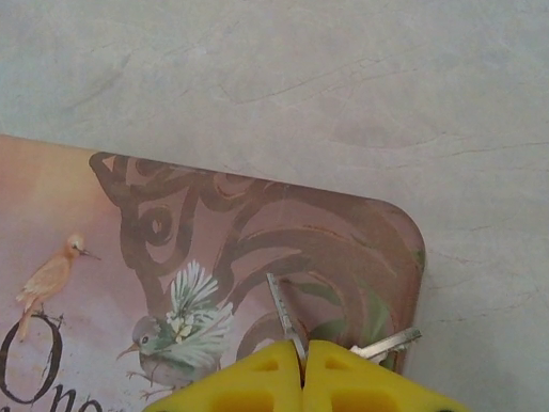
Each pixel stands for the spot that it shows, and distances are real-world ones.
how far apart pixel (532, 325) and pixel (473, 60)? The distance of pixel (532, 325) from pixel (473, 60) is about 12 cm.
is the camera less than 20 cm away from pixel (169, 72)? No
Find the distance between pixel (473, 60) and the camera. Pixel (473, 60) appears at a camera distance of 19 cm.
